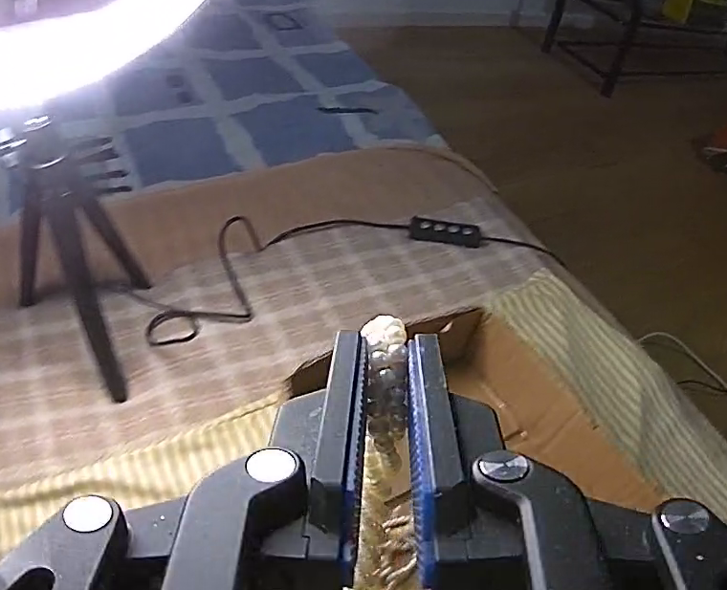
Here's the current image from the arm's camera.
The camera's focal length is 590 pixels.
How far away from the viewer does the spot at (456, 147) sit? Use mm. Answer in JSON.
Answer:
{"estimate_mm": 1371}
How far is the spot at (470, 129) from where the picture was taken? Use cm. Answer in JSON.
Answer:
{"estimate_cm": 143.8}
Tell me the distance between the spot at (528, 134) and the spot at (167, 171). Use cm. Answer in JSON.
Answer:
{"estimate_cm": 112.0}
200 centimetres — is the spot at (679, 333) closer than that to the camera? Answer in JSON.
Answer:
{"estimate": true}
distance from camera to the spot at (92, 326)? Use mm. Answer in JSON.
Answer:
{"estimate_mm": 375}
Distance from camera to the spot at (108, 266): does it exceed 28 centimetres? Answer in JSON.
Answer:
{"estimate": true}
